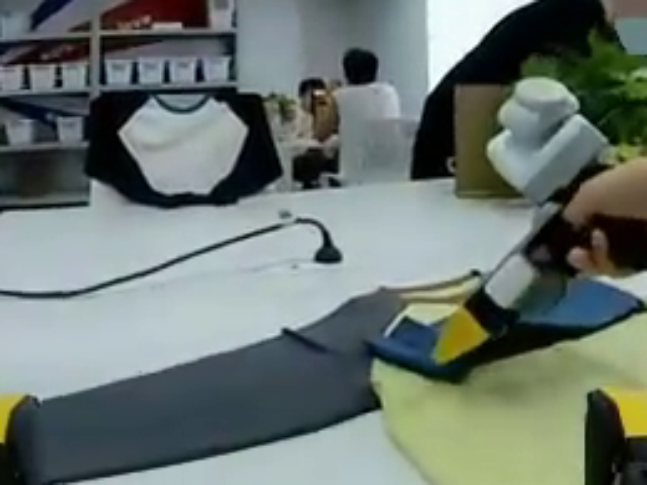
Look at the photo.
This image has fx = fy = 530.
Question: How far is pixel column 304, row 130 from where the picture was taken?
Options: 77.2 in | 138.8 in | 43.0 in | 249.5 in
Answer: 138.8 in

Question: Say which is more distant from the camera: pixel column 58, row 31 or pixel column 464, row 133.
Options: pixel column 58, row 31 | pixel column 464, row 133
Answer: pixel column 58, row 31

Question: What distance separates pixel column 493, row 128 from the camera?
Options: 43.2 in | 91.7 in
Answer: 43.2 in

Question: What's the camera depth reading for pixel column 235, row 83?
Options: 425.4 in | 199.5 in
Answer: 199.5 in

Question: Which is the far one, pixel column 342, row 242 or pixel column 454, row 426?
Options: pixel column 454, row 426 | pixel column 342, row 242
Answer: pixel column 342, row 242

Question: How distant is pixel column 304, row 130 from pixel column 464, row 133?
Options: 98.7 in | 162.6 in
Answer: 98.7 in

